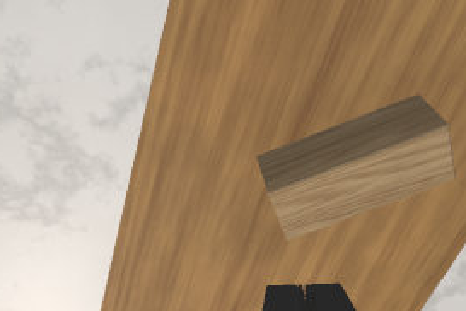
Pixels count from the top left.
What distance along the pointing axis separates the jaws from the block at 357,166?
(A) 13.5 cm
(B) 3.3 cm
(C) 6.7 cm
A
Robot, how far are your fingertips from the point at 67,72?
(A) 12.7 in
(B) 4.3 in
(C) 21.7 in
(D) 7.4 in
D
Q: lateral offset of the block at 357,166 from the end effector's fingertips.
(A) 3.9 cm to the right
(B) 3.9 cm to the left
A
